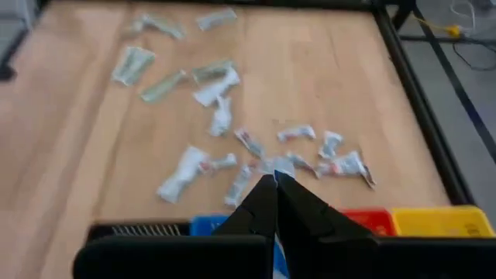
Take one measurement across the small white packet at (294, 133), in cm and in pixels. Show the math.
Physical size ~ 6.1 cm
Opposite edges: (277, 135), (314, 131)
Size in the image = sqrt((314 - 277)**2 + (135 - 131)**2) = 37 px
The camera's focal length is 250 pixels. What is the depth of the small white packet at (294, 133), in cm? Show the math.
Distance = focal length * physical size / size in the image = 250 * 6.1 / 37 = 41.2 cm
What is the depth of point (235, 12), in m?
0.556
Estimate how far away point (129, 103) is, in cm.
41.5
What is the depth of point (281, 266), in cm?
29.0
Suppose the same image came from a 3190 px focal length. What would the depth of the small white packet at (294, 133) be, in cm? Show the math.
Distance = focal length * physical size / size in the image = 3190 * 6.1 / 37 = 525.9 cm
